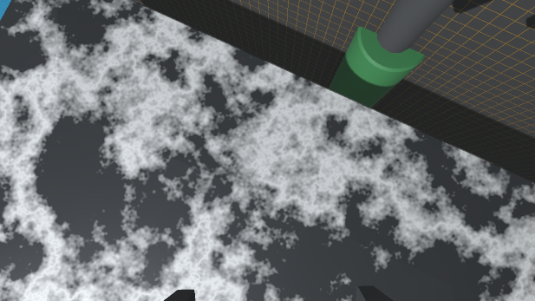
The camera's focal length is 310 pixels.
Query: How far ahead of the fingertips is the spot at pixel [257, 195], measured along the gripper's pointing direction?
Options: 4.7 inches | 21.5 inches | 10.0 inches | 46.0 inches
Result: 10.0 inches
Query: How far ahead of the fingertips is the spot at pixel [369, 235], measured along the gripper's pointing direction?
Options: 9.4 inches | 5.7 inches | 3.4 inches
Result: 9.4 inches
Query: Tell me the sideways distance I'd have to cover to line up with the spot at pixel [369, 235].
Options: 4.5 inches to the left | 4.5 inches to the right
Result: 4.5 inches to the right
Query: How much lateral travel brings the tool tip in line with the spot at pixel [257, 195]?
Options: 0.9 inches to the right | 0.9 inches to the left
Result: 0.9 inches to the left
